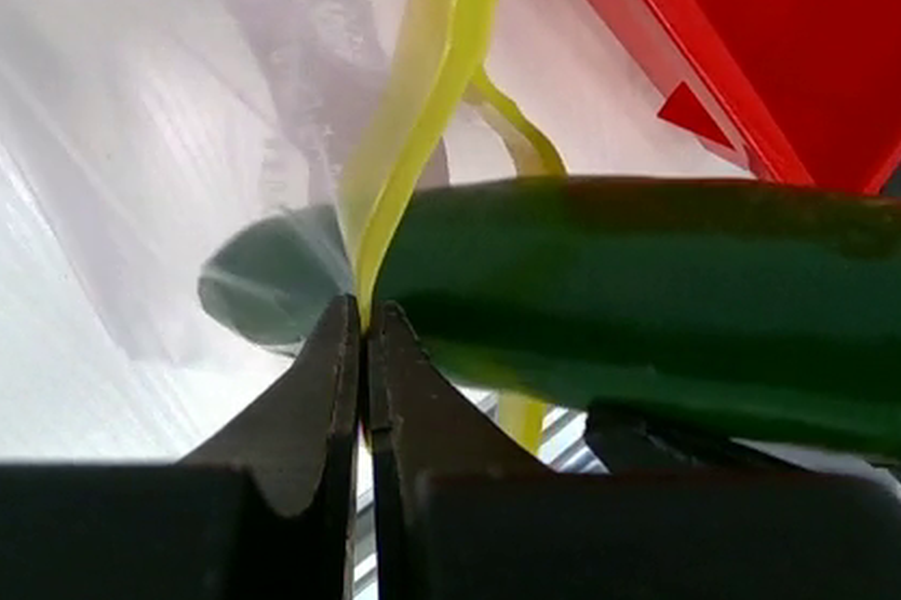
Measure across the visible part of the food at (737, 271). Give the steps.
Actual size: about 3.8 cm
Edge pixels: (715, 428), (751, 182)
Size in pixels = sqrt((751 - 715)^2 + (428 - 182)^2) = 249 px
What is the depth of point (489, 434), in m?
0.086
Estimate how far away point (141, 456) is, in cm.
31.1
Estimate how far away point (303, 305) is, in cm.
15.5
